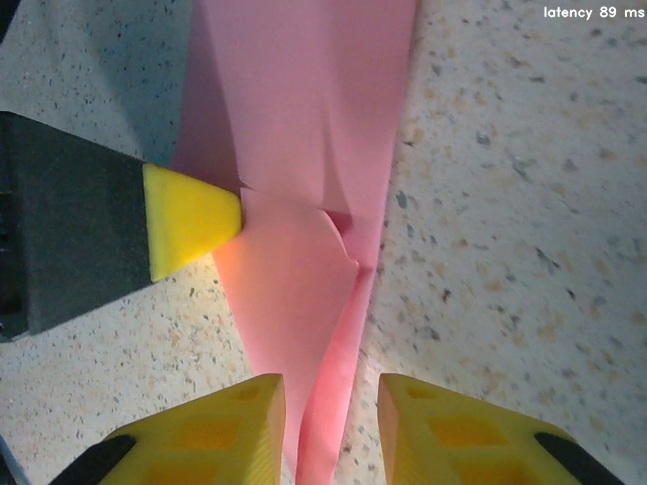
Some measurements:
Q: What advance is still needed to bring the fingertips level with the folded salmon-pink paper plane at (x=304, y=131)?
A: 0.067 m
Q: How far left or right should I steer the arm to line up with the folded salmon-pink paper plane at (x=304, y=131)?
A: left by 0.008 m
